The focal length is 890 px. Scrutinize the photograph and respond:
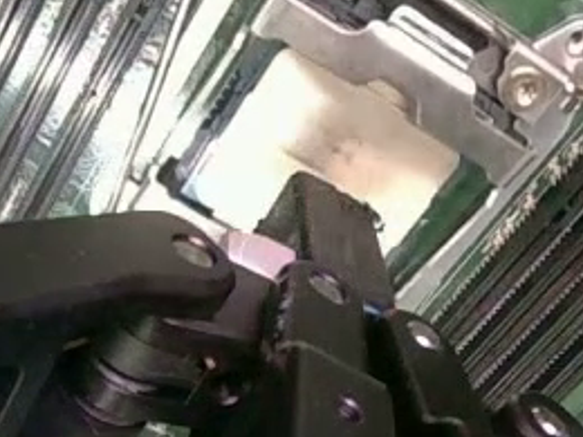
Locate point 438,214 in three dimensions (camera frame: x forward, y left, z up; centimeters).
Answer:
(19.4, -3.2, 0.1)

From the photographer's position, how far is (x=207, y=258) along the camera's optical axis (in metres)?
0.12

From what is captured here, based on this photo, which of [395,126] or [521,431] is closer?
[521,431]

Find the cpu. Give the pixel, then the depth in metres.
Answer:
[330,137], 0.179 metres

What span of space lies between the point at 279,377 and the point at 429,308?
0.12 m

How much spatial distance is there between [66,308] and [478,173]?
0.12 m

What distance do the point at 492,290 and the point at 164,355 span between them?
11.3 cm

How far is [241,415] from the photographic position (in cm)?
10.0

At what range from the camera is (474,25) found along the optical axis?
6.85 inches

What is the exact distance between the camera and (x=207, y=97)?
0.598 feet

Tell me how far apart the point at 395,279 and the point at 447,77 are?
0.177 feet

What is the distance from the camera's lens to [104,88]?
182mm

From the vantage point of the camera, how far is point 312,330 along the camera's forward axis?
4.31 inches

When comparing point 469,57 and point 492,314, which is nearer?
point 469,57

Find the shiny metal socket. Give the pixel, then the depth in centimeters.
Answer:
[440, 36], 16.3 centimeters

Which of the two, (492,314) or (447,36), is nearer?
(447,36)

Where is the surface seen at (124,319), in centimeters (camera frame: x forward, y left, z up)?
(10.2, 1.9, -1.2)

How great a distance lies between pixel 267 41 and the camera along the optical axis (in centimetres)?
17.6

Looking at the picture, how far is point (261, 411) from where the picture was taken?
0.308ft
